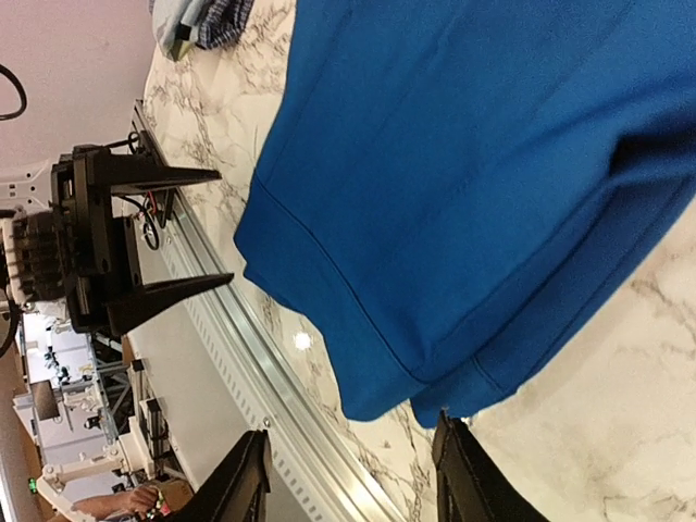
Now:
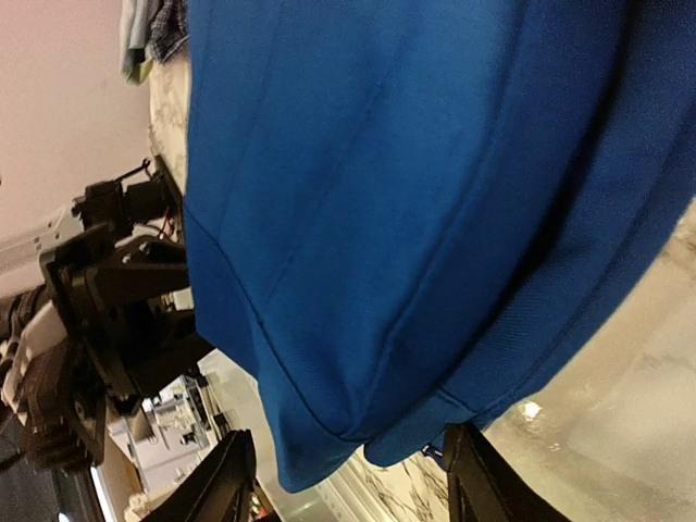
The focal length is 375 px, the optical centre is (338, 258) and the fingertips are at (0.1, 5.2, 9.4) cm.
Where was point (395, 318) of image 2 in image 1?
[472, 309]
